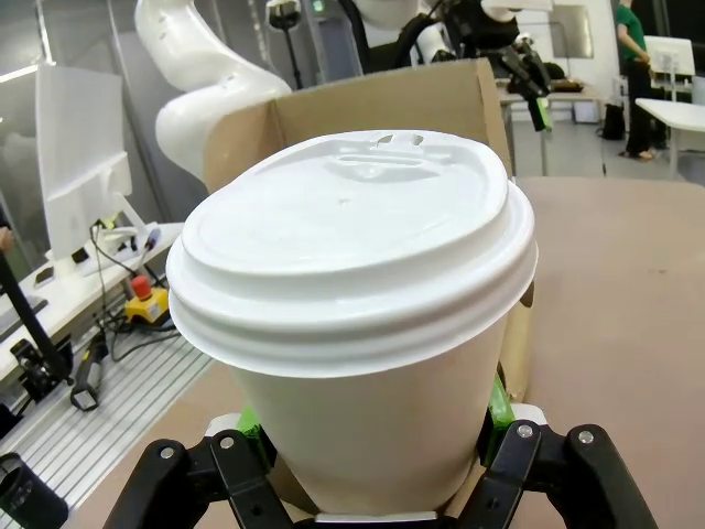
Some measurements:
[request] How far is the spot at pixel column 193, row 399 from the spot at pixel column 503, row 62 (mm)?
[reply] 488 mm
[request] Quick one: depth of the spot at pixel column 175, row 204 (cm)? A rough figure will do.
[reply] 337 cm
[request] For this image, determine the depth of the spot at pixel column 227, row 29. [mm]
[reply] 3355 mm
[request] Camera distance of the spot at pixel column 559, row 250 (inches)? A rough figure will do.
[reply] 17 in
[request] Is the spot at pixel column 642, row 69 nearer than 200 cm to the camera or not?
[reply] no
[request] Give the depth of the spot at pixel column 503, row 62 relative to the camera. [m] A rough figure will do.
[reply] 0.40 m
